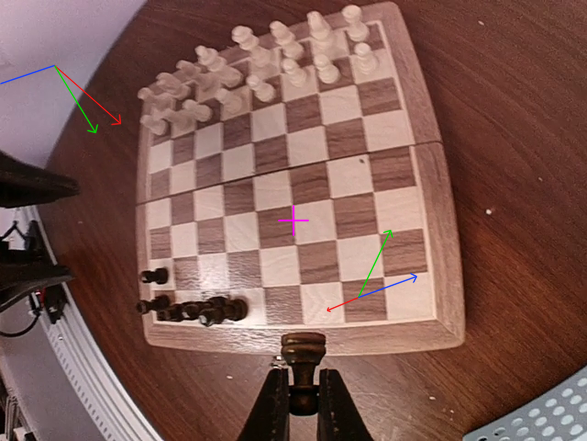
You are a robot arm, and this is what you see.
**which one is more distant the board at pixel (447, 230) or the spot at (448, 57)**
the spot at (448, 57)

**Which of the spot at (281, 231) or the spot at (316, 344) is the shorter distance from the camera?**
the spot at (316, 344)

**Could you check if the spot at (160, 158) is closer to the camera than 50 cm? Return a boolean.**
true

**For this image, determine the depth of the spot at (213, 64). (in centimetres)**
roughly 23.5 cm

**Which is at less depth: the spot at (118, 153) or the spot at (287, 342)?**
the spot at (287, 342)

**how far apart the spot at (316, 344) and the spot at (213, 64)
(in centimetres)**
roughly 23.3 cm

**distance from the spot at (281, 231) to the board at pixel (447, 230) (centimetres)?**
roughly 12.0 cm

